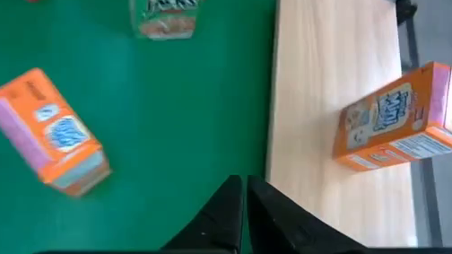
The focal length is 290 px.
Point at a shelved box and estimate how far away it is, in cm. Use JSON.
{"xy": [404, 116], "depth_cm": 25.9}
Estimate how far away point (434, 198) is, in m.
1.455
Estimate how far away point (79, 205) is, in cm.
29.2
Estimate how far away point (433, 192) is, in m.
1.465
